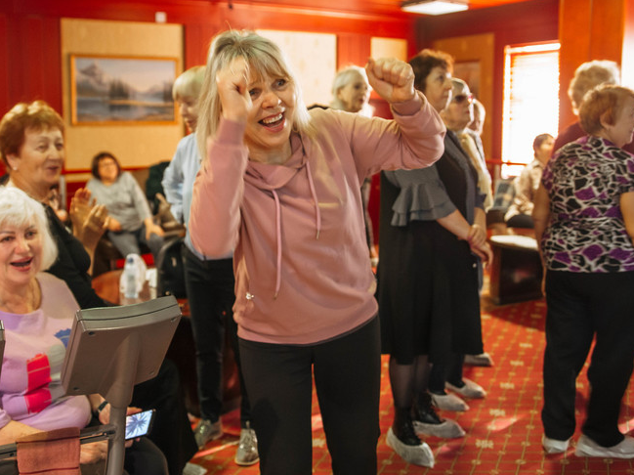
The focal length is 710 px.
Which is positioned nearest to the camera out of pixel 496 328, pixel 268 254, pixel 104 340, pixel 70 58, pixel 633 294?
pixel 104 340

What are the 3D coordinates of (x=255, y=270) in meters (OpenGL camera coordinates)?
(-0.14, -0.08, -1.64)

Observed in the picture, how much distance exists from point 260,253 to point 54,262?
91cm

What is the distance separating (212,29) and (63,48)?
1.67 metres

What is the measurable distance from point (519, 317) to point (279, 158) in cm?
390

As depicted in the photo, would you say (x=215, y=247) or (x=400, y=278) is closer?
(x=215, y=247)

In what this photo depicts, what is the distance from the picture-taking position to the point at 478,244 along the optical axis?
2740mm

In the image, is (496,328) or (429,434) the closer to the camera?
(429,434)

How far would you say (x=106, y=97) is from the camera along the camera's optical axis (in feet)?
23.9

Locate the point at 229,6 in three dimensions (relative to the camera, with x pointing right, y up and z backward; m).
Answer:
(-0.98, 2.57, -7.83)

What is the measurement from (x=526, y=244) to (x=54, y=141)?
12.0 feet

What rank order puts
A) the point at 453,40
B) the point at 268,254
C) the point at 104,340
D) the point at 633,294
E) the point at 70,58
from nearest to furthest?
the point at 104,340 → the point at 268,254 → the point at 633,294 → the point at 70,58 → the point at 453,40

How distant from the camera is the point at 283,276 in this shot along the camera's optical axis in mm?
1623

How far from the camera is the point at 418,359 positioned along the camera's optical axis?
2.88m

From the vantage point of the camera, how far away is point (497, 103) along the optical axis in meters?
8.37

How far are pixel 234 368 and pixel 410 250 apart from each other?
4.03 feet

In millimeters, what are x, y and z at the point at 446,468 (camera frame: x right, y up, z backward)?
(521, -926, -2855)

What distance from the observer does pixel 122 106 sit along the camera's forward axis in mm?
7418

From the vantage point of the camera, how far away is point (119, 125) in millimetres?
7423

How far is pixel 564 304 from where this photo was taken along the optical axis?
9.21ft

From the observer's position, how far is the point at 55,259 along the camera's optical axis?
2.17m

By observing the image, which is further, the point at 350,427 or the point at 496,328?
the point at 496,328

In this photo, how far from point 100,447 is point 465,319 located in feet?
5.36
